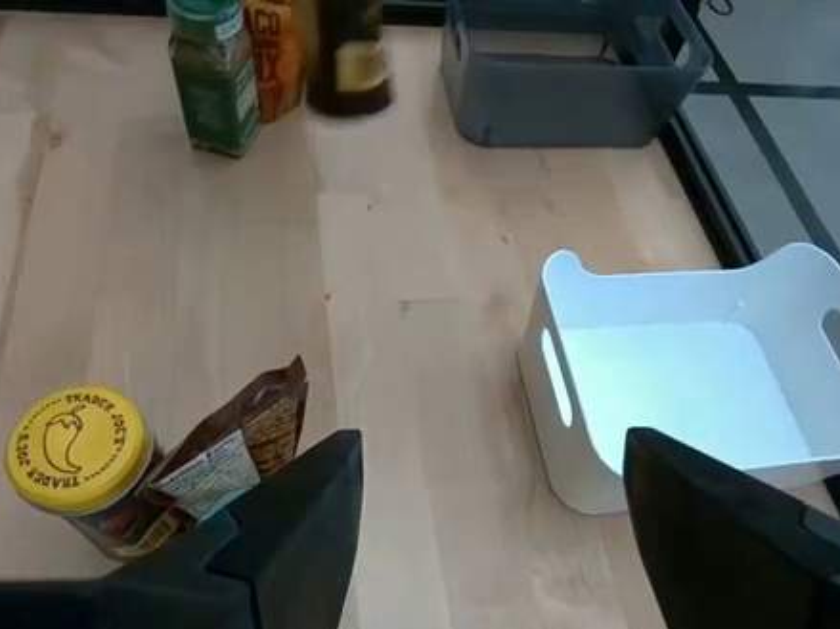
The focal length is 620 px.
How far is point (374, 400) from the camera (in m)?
0.375
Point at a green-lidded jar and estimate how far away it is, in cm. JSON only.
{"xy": [209, 41], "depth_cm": 37.9}
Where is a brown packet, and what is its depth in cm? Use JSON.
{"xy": [240, 446], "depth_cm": 24.7}
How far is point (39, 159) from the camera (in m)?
0.431
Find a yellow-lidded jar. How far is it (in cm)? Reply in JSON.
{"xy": [81, 442], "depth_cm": 22.9}
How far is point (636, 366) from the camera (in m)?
0.409
